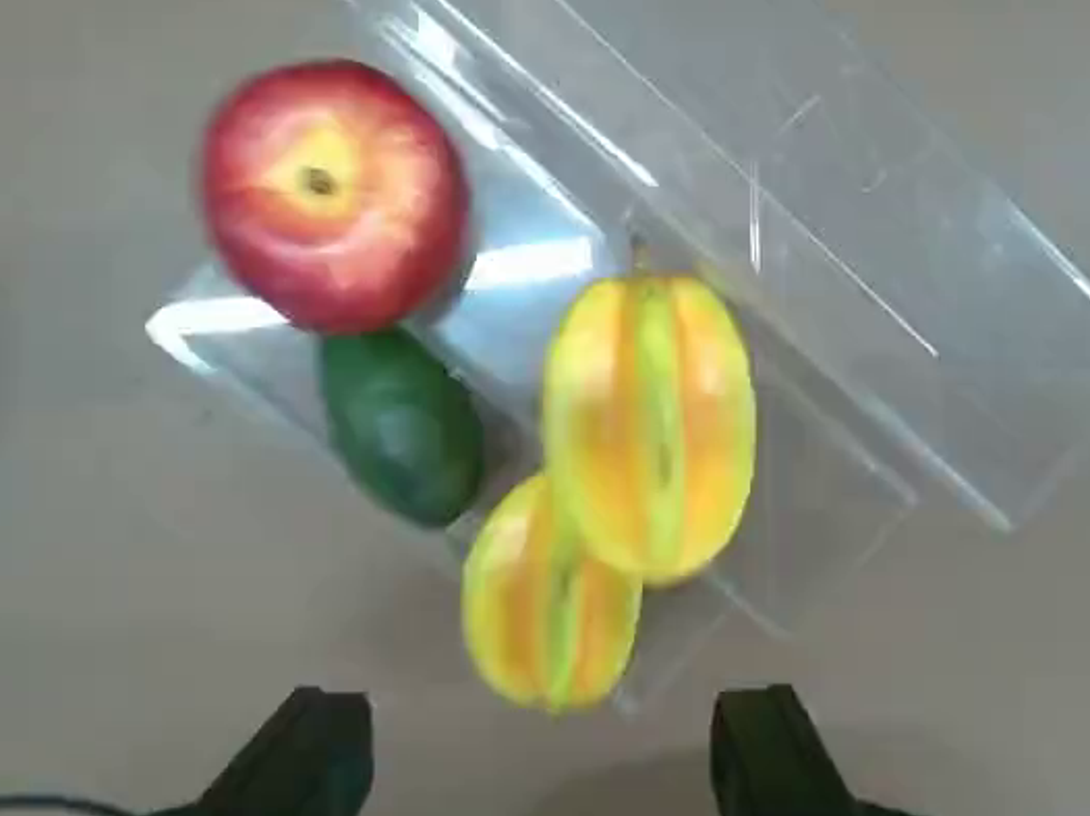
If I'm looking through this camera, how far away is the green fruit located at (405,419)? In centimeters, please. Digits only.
30.7
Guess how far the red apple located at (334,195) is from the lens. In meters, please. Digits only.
0.220
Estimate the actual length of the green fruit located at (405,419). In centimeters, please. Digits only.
8.6
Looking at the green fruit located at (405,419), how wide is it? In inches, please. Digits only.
2.1
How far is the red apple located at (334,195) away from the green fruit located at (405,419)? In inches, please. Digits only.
4.1
